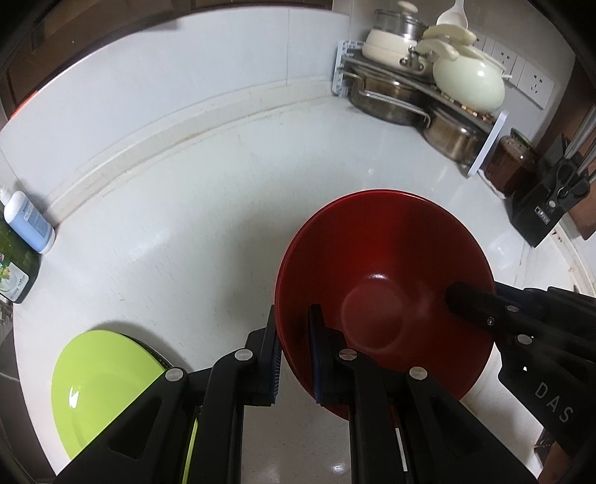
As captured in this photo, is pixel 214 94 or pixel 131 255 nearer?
pixel 131 255

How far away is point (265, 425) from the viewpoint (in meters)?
0.140

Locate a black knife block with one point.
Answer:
(540, 209)

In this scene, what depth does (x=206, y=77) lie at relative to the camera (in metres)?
0.269

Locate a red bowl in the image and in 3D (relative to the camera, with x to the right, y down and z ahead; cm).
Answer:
(384, 276), at (5.6, 1.5, 13.5)

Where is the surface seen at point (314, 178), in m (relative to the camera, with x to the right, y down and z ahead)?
(0.025, -0.093, 0.277)

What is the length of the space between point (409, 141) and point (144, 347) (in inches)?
19.32

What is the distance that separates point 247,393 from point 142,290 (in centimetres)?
18.9

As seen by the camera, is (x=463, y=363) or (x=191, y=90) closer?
(x=463, y=363)

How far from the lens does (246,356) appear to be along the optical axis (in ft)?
0.237

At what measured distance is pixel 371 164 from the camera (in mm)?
301

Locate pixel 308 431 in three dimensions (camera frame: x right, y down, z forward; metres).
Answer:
(0.011, 0.139, 0.138)

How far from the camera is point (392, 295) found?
0.133 m

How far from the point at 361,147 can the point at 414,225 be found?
26.2 centimetres

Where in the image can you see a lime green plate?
(101, 376)

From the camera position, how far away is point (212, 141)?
32.0cm

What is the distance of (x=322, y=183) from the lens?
273 millimetres

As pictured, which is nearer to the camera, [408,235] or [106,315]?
[408,235]

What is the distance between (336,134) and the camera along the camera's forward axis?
34.0 centimetres
